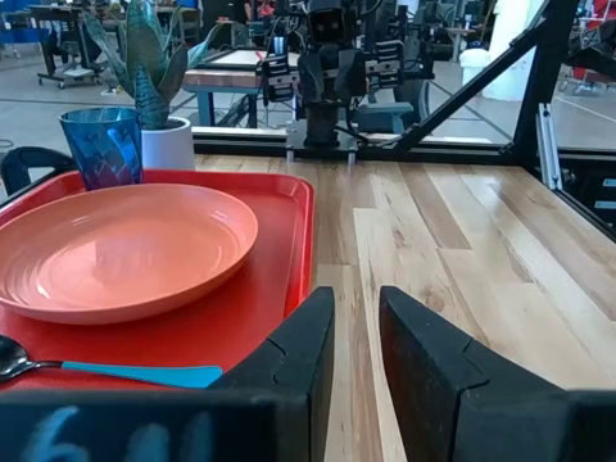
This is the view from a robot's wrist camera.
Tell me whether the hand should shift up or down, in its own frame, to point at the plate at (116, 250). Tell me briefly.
Move the gripper down.
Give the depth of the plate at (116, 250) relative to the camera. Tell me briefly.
Around 0.440 m.
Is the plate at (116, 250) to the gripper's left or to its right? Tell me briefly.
Left, that's it.
